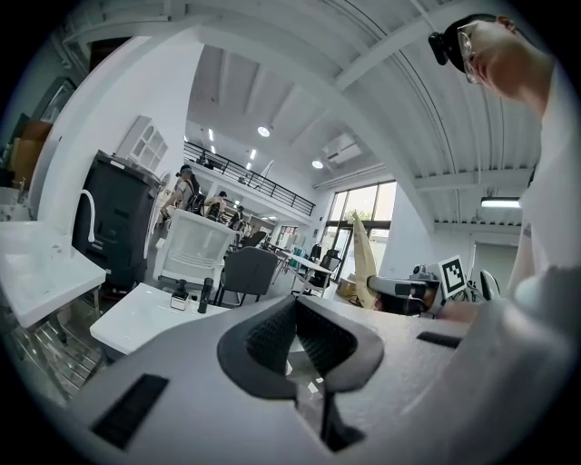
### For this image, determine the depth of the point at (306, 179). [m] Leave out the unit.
6.81

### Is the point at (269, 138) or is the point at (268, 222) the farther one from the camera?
point at (268, 222)

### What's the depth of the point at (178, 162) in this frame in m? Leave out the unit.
2.74

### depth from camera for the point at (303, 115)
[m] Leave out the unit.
3.86

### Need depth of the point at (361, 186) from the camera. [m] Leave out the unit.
5.35

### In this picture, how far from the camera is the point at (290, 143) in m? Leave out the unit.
5.39

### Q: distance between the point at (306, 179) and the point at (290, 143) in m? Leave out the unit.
1.97

